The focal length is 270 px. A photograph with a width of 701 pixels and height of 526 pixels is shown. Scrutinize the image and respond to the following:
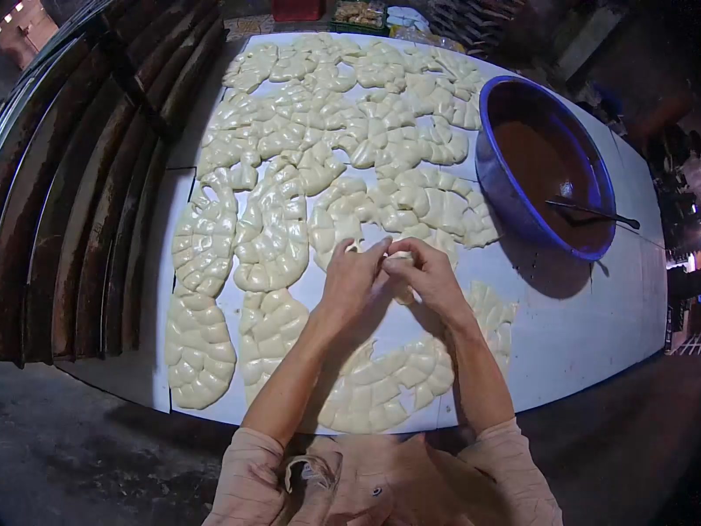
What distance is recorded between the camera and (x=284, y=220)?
17.75 inches

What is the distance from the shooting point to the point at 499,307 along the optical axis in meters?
0.464

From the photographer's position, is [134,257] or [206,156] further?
[206,156]

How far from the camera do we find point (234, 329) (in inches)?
16.08

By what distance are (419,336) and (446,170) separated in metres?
0.330

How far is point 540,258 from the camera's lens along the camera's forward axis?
504mm

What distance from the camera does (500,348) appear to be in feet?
1.470

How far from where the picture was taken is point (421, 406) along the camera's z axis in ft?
1.367

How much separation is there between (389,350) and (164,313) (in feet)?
1.315

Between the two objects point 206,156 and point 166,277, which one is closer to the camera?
point 166,277

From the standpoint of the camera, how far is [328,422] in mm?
388

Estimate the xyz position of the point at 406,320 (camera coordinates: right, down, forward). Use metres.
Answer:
(0.095, 0.096, 0.438)

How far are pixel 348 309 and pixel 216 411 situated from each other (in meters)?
0.308

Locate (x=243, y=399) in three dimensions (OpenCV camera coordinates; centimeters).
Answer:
(-17.8, 23.5, 39.1)

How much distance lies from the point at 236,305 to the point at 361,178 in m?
0.314

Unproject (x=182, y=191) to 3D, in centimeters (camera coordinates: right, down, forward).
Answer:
(-33.5, -14.6, 45.0)

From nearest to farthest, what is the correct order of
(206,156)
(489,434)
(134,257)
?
(489,434) → (134,257) → (206,156)

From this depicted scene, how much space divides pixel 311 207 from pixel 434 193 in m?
0.233

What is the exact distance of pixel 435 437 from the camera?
0.408 metres

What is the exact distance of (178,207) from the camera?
43.9 centimetres

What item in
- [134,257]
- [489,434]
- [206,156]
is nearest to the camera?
[489,434]

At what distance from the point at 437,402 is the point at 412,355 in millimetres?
113
